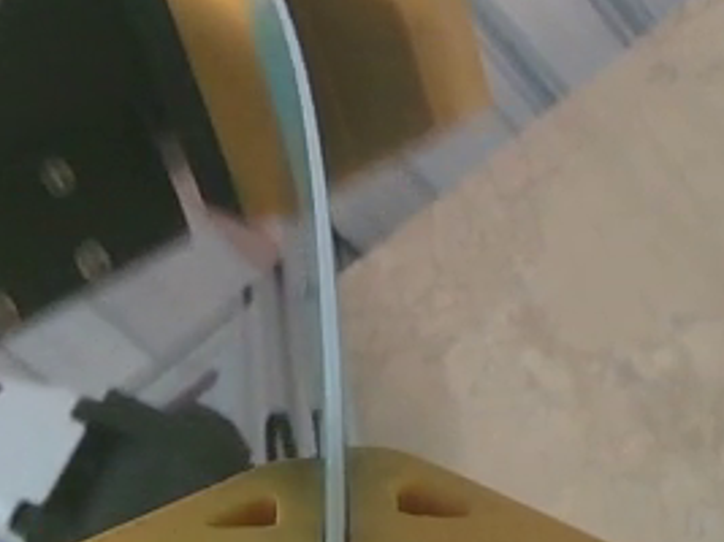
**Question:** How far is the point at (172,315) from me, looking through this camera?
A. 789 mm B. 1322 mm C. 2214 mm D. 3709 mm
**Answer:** A

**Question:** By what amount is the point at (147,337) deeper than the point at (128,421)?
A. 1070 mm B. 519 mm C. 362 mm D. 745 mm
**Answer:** C

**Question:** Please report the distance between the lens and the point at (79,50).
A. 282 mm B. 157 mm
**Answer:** B

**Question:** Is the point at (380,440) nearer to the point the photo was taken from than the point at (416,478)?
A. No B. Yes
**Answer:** A

